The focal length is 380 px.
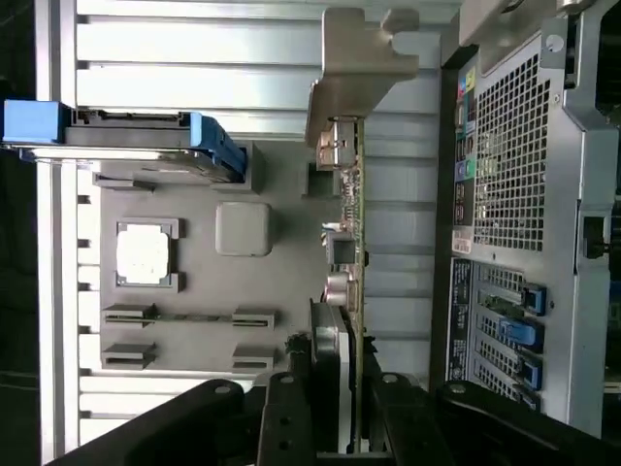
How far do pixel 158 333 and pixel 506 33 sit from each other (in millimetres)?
363

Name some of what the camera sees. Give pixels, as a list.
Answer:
- gpu (351, 223)

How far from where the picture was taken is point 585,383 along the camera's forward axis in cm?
17.9

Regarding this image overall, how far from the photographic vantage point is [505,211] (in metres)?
0.243

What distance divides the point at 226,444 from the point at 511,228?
0.687ft

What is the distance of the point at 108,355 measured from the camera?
323mm

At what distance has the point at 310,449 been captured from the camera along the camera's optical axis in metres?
0.073

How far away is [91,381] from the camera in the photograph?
1.169 ft

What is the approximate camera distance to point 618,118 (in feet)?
1.052

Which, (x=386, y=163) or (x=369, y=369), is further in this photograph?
(x=386, y=163)

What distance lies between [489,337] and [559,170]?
156 mm

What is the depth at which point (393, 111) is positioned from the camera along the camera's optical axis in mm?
340

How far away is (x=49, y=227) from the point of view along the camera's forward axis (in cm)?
34.7

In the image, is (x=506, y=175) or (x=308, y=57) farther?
(x=308, y=57)

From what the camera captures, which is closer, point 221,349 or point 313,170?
point 313,170

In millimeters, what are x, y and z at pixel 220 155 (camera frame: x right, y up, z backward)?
(-50, 46, -214)

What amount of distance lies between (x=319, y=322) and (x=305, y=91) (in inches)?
10.21

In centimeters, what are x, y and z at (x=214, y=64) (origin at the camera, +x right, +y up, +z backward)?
(-8.4, 15.5, -33.9)
